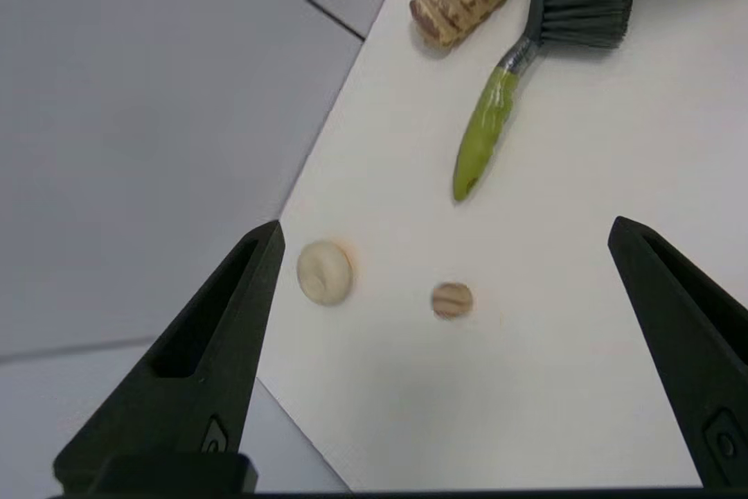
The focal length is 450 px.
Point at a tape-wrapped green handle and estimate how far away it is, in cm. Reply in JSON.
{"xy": [490, 116], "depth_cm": 38.1}
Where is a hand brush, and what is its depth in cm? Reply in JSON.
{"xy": [585, 23], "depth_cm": 34.0}
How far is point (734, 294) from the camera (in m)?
0.307
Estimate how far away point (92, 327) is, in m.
0.453
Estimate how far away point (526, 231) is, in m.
0.386
